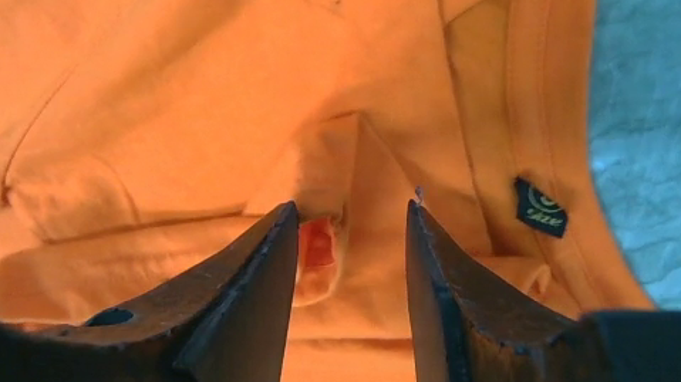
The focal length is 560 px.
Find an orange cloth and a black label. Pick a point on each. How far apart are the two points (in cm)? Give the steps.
Orange cloth: pixel (324, 10), depth: about 16.4 cm
Black label: pixel (536, 210), depth: about 17.4 cm
Offset across the image: about 8.8 cm
Depth offset = 17.4 - 16.4 = 1.0 cm
Straight-line distance = sqrt(offset across the image^2 + depth offset^2) = sqrt(8.8^2 + 1.0^2) = 8.9 cm
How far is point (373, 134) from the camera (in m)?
0.178
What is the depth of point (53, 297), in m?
0.196
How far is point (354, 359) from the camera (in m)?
0.209
